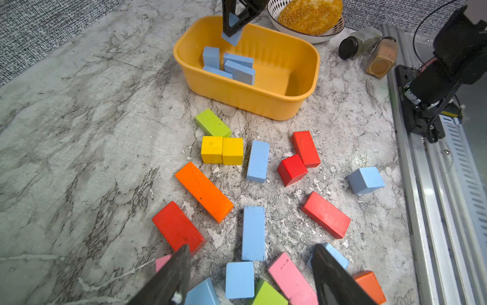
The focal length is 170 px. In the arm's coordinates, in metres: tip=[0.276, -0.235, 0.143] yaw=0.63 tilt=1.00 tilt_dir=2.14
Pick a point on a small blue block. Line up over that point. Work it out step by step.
Small blue block: pixel (239, 280)
Where the gripper would land: (238, 256)
Gap right in the picture ≈ -0.001 m
Gap up in the picture ≈ -0.020 m
Picture right, in the arm's axes = (cos(yaw), sin(yaw)) = (cos(0.63), sin(0.63)) = (0.808, 0.589)
Picture up, in the arm's axes = (-sin(yaw), cos(yaw)) = (-0.589, 0.808)
Move = gap right × picture right + gap up × picture up = -0.001 × (0.808, 0.589) + (-0.020) × (-0.589, 0.808) = (0.011, -0.017) m
Target = tip + move = (0.276, -0.235) + (0.011, -0.017) = (0.287, -0.252) m
Length of the move = √(0.011² + (-0.017)²) = 0.02025 m
Lined up before the move (within 0.02 m)? 0.02025 ≥ 0.02, so no
